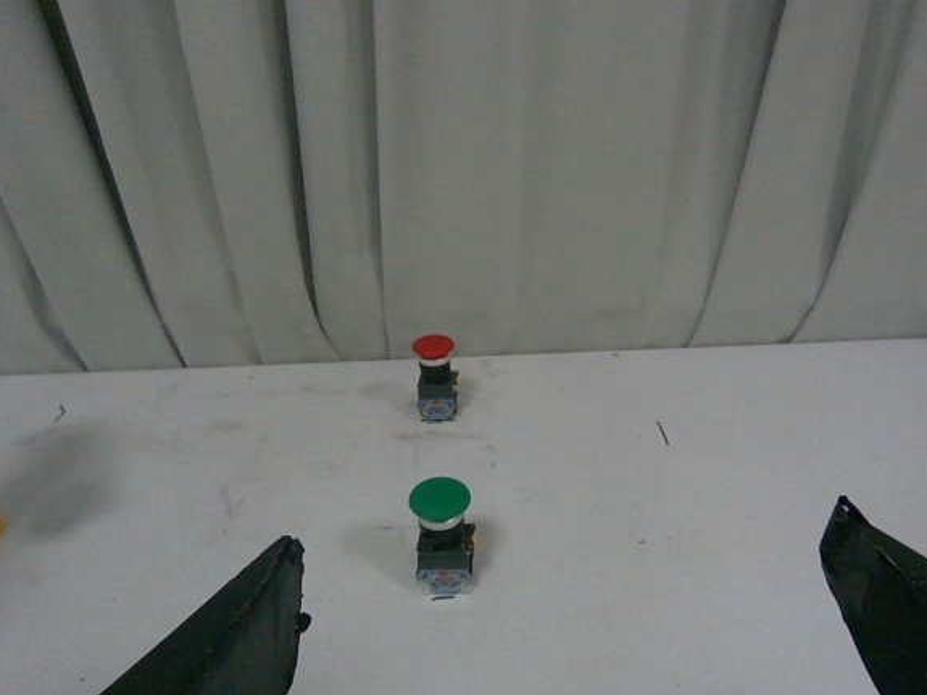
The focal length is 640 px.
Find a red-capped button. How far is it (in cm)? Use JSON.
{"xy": [431, 347], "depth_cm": 57.1}
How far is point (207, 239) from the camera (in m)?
0.61
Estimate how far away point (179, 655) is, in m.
0.07
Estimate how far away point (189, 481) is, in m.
0.54
